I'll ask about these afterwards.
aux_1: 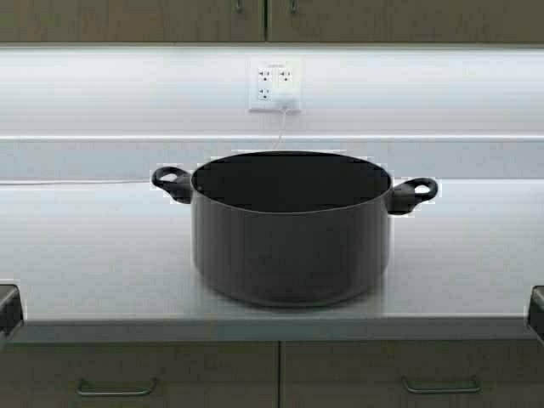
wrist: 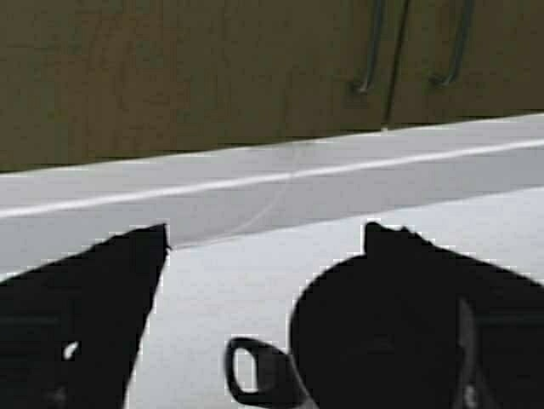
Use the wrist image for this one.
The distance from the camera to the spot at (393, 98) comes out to 478 mm.
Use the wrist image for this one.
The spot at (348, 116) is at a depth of 471 mm.
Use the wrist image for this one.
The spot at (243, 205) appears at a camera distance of 806 mm.
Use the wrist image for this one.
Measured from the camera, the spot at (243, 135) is 449 mm away.
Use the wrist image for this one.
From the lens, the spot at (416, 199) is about 910 mm away.
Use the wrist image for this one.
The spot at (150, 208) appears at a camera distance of 753 mm.
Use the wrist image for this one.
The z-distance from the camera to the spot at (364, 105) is 472 mm.
